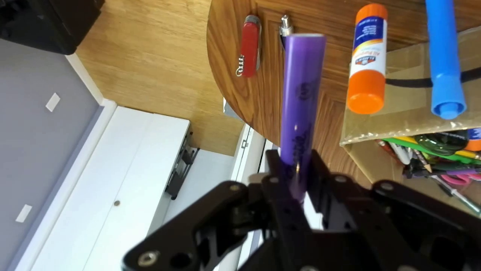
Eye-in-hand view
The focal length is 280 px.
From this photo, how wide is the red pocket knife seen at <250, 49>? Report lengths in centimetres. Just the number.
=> 2.2
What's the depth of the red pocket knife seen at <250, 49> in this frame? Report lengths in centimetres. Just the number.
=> 31.9
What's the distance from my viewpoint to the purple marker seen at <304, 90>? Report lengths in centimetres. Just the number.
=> 12.4
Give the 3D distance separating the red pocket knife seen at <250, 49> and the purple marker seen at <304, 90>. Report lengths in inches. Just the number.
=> 8.3
